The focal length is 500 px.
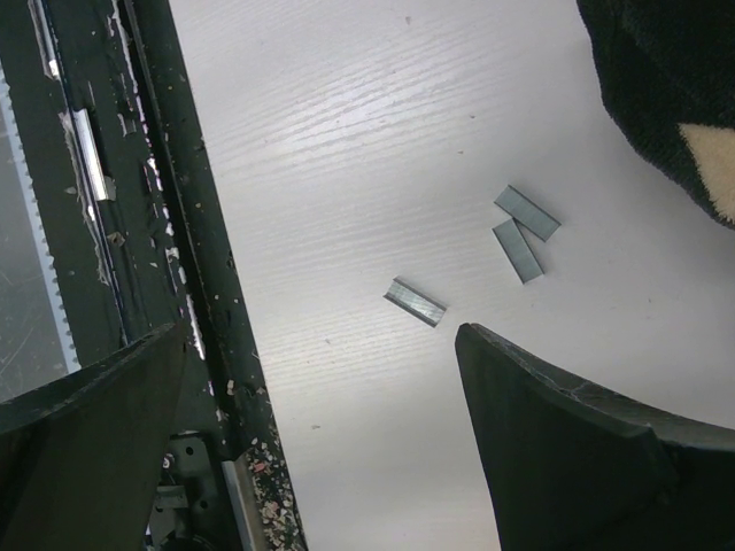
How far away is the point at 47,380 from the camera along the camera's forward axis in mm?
380

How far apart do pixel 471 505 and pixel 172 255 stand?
0.258m

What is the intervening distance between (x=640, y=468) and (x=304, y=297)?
27.0cm

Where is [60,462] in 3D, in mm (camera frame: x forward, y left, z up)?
(75, 49, -30)

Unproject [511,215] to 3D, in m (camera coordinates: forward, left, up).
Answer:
(0.288, -0.080, 0.034)

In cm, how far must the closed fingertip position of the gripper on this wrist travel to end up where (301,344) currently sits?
18.5

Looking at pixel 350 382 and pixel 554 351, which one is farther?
pixel 350 382

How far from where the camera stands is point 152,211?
346mm

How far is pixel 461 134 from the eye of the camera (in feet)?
0.960

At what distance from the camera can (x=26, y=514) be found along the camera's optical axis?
2.59 inches

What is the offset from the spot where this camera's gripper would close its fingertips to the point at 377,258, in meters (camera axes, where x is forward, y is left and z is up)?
(0.162, -0.020, 0.028)

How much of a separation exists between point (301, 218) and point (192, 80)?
124 millimetres

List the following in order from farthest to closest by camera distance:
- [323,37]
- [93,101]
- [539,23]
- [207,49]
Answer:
[93,101] → [207,49] → [323,37] → [539,23]

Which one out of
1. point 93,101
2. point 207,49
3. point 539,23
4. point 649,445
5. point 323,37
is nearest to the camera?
point 649,445

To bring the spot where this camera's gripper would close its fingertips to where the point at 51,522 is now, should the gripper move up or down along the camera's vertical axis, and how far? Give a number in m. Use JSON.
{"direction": "down", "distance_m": 0.021}

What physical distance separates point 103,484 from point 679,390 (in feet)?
0.942

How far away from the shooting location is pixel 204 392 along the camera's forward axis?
346mm

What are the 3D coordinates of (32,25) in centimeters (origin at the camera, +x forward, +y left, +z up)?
(35.3, 25.4, 19.0)

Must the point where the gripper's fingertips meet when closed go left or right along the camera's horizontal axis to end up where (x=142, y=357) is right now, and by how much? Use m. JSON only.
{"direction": "left", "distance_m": 0.037}

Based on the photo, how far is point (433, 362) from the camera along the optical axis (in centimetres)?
30.8

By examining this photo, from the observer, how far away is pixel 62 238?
36.3 centimetres

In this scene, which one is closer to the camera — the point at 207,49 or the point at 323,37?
the point at 323,37

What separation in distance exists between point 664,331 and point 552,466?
0.224 meters

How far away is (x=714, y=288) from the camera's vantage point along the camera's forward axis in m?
0.270

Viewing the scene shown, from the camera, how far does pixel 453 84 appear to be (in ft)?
0.955

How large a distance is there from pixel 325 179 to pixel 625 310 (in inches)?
7.38

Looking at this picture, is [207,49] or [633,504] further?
[207,49]
